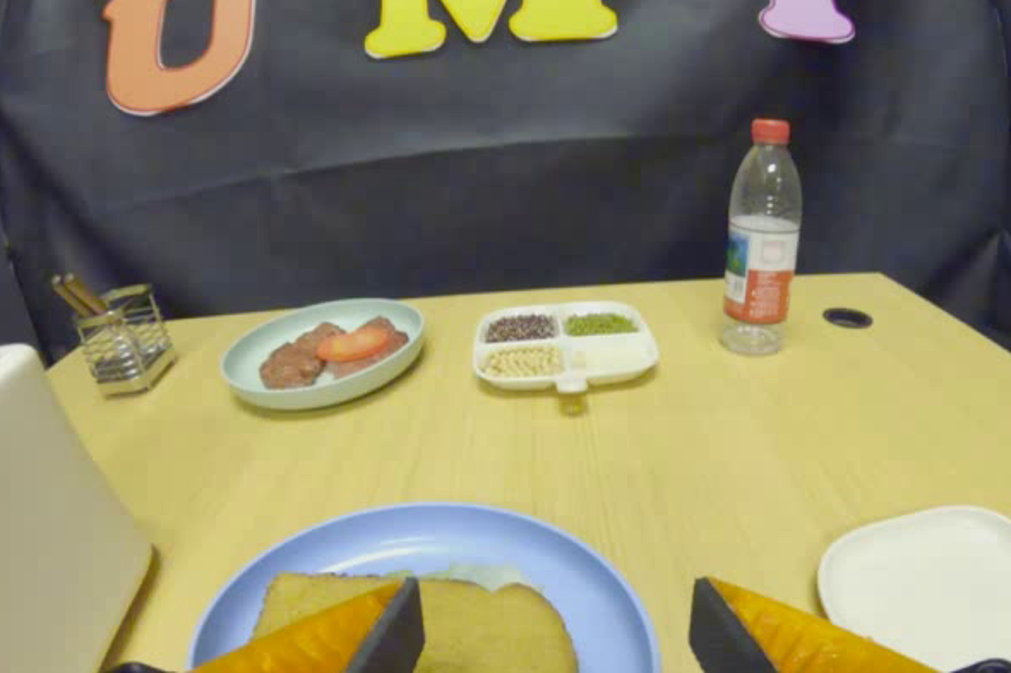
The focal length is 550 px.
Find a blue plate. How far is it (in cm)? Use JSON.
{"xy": [410, 536], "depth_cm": 26.1}
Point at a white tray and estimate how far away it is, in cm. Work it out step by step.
Location: (600, 360)
Edges: (471, 354), (655, 341)
Size in the image = sqrt((655 - 471)^2 + (354 - 341)^2) = 184 px
Physical size: about 16.6 cm
Depth = focal length * physical size / size in the image = 550 * 16.6 / 184 = 49.6 cm
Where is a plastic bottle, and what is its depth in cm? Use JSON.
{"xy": [768, 185], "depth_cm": 41.7}
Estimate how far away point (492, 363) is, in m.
0.471
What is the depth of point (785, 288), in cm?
45.6
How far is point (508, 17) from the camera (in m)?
0.631
